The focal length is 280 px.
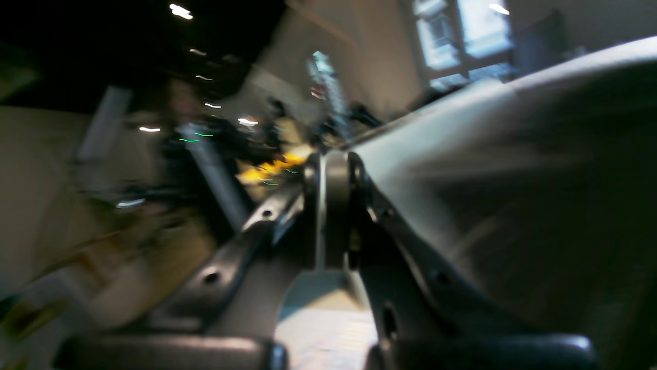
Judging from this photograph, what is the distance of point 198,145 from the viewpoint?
1.30 m

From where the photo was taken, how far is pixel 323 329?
82.1 centimetres

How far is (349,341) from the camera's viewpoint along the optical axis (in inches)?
29.36

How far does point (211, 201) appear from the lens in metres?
1.38

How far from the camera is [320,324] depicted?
33.36 inches

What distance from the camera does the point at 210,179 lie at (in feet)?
4.39
